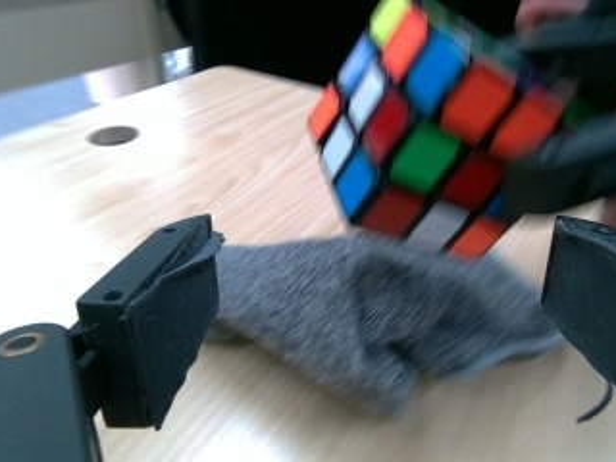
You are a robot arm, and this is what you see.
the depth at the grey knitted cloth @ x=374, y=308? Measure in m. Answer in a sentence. The camera is separated from the grey knitted cloth @ x=374, y=308 by 0.201 m.
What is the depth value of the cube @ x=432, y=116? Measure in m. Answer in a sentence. The cube @ x=432, y=116 appears at a camera distance of 0.127 m.
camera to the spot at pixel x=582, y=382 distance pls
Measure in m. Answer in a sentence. The camera is separated from the spot at pixel x=582, y=382 by 0.218 m.
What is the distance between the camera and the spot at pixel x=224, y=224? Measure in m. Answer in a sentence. Seen from the camera, the spot at pixel x=224, y=224 lies at a depth of 0.331 m.
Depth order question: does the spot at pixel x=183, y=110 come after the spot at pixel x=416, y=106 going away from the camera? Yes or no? yes
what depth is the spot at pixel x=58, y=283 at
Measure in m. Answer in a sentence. The estimated depth of the spot at pixel x=58, y=283 from the camera is 0.280 m.
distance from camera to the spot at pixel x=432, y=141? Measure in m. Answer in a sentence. The photo places the spot at pixel x=432, y=141 at a depth of 0.132 m.
